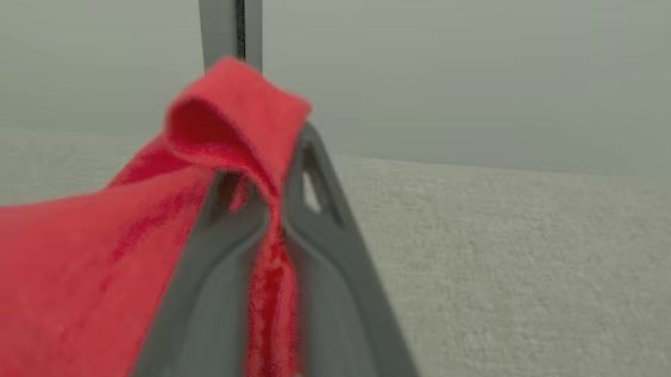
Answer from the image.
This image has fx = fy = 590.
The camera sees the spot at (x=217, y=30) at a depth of 0.565 m.
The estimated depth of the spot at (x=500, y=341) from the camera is 0.245 m.
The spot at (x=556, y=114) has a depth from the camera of 0.593 m.
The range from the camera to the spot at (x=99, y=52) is 0.583 m.
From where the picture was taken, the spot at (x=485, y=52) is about 0.555 m away.
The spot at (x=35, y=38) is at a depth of 0.577 m.
